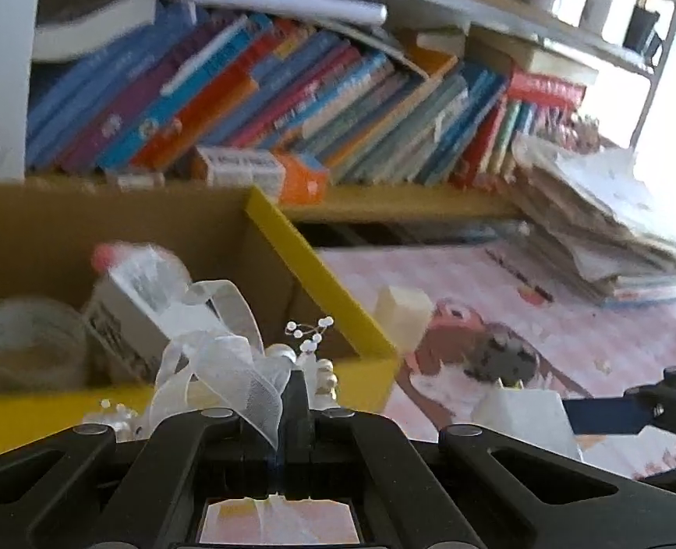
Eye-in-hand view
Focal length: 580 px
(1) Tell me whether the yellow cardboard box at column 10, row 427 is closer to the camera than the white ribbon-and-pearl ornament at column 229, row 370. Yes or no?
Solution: no
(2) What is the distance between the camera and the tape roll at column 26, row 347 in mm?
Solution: 380 mm
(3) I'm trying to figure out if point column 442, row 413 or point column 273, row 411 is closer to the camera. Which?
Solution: point column 273, row 411
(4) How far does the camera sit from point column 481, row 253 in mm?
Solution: 780 mm
